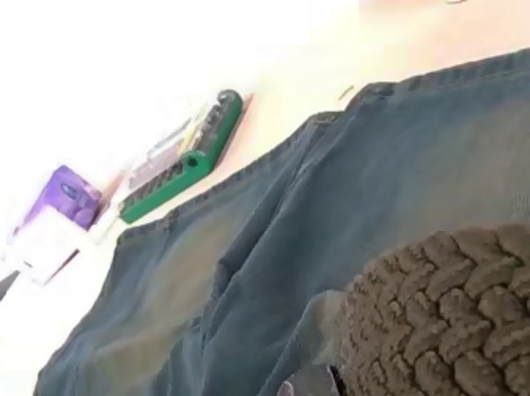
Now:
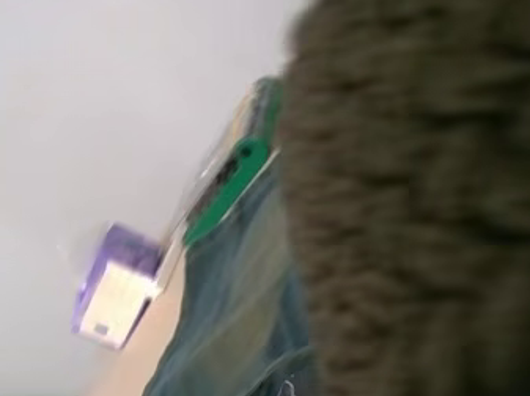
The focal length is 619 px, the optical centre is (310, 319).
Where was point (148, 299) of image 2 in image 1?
[77, 250]
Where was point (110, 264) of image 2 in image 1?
[49, 209]
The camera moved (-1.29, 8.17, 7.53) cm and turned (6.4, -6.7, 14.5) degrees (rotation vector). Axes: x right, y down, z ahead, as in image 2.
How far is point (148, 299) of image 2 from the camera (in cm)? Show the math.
In image 1: (77, 250)
Lens distortion: small
Corrected for the turn = (77, 250) rotated by (-6.4, 6.7, -14.5) degrees = (155, 369)
Shift in y = 369 - 299 = 70 px
Pixels from centre = 369 - 319 = 50 px
Depth = (focal length × move down - pixels from centre × move ahead) / shift = (619 × 8.17 - 50 × 7.53) / 70 = (5057.23 - 376.5) / 70 = 4680.73 / 70 = 66.9 cm
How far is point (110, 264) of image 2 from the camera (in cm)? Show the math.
In image 1: (49, 209)
Lens distortion: small
Corrected for the turn = (49, 209) rotated by (-6.4, 6.7, -14.5) degrees = (122, 338)
Shift in y = 338 - 264 = 74 px
Pixels from centre = 338 - 319 = 19 px
Depth = (focal length × move down - pixels from centre × move ahead) / shift = (619 × 8.17 - 19 × 7.53) / 74 = (5057.23 - 143.07) / 74 = 4914.16 / 74 = 66.4 cm
